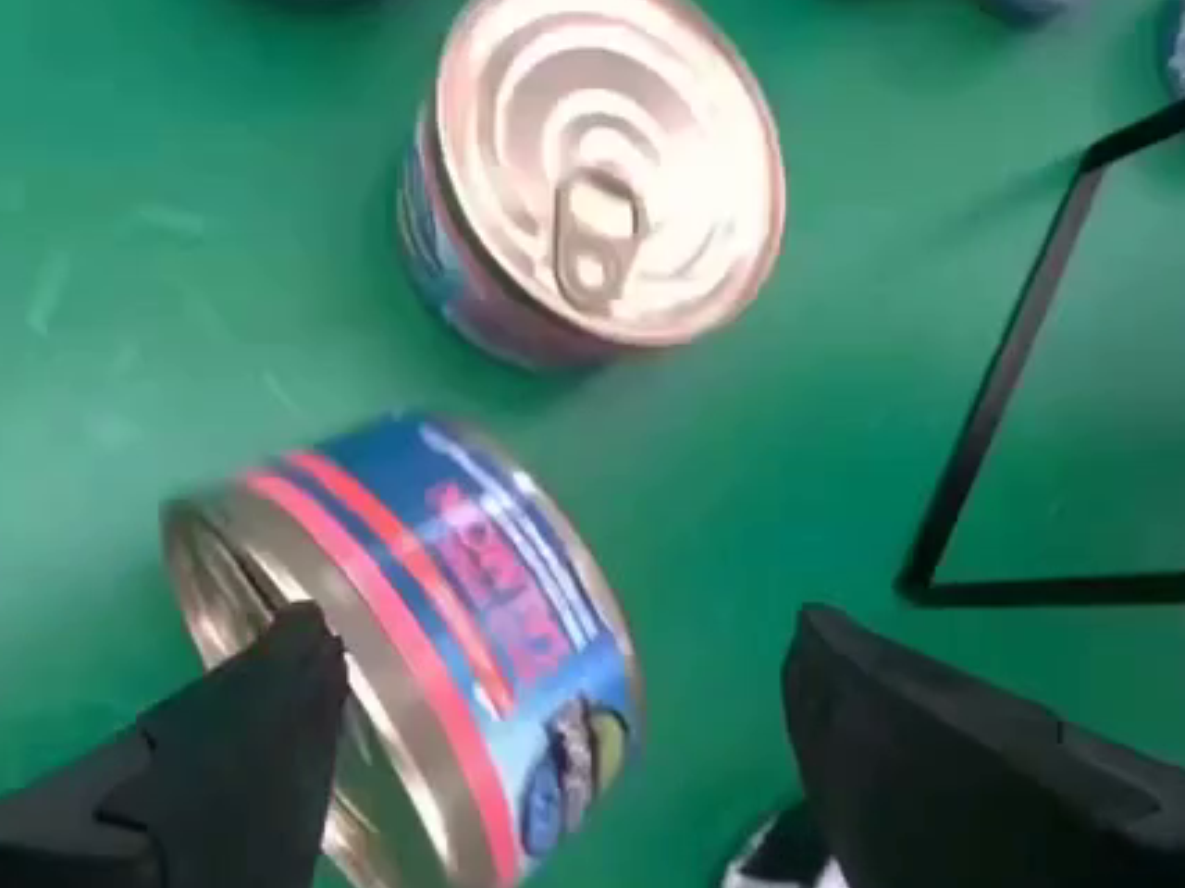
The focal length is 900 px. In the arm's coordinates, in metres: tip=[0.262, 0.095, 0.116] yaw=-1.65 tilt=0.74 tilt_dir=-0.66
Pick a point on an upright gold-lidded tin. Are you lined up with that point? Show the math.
Upright gold-lidded tin: at (595, 184)
Where the gripper would land, going straight down: (505, 661)
Offset right in the picture ≈ 0.038 m
Offset up in the picture ≈ 0.101 m
Picture right, in the arm's axes = (cos(yaw), sin(yaw)) = (cos(-1.65), sin(-1.65)) = (-0.079, -0.997)
Picture up, in the arm's axes = (-sin(yaw), cos(yaw)) = (0.997, -0.079)
Move = offset right × picture right + offset up × picture up = 0.038 × (-0.079, -0.997) + 0.101 × (0.997, -0.079) = (0.098, -0.046) m
Goal = tip + move = (0.262, 0.095) + (0.098, -0.046) = (0.360, 0.049) m
Distance to move = √(0.098² + (-0.046)²) = 0.108 m
Lined up (within 0.02 m)? 0.108 ≥ 0.02, so no
